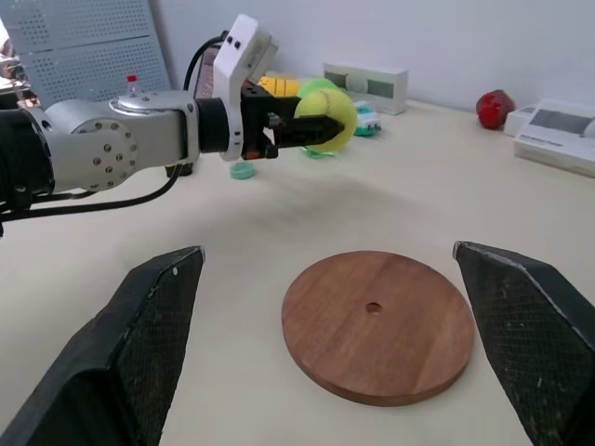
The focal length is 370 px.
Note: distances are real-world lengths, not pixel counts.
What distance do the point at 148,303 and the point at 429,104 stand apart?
765 millimetres

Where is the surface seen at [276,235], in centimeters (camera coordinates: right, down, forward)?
(-1.7, 1.2, 38.4)

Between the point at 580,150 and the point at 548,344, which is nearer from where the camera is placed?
the point at 548,344

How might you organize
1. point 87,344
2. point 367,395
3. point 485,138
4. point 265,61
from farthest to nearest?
point 485,138 → point 265,61 → point 367,395 → point 87,344

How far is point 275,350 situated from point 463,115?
56.2 cm

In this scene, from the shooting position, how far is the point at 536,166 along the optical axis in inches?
18.94

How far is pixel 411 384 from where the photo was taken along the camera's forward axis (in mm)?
234

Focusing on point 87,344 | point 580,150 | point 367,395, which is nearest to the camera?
point 87,344

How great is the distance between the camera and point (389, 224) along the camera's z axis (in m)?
0.397

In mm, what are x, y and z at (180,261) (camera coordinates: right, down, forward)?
(-26, 9, 85)

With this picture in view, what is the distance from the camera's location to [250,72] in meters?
0.316

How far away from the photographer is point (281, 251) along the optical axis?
1.195ft

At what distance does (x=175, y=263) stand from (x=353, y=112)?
0.341 meters

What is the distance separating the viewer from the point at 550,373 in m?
0.064

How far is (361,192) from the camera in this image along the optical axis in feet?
1.496

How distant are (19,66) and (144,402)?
4.792 ft

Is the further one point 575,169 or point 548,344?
point 575,169

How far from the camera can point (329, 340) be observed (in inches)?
10.42

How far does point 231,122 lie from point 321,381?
0.743 feet

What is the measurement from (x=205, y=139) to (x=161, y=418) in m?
0.288

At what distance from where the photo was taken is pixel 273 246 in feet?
1.213

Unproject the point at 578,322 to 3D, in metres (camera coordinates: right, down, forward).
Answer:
(0.047, 0.016, 0.060)

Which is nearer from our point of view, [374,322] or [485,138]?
[374,322]
